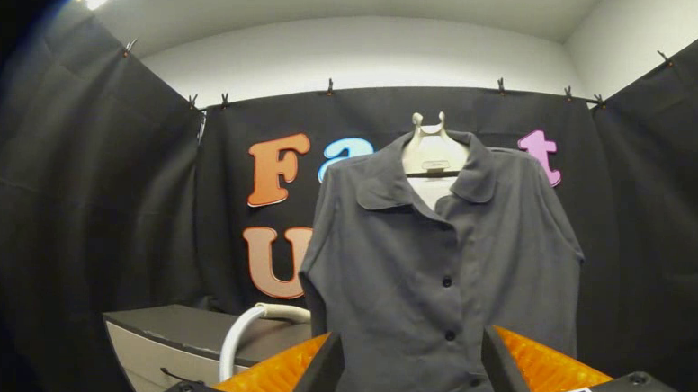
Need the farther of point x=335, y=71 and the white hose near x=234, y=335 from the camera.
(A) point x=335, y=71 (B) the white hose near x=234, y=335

A

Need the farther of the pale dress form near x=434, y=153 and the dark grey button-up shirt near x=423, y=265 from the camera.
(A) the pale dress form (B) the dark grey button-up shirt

A

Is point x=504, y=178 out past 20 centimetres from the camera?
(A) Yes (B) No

A

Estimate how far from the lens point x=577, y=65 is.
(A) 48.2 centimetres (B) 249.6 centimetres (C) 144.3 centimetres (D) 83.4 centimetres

C

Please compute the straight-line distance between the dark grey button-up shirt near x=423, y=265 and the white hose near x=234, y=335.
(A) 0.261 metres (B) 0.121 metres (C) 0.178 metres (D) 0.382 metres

D

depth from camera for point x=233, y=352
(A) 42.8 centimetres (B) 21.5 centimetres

A

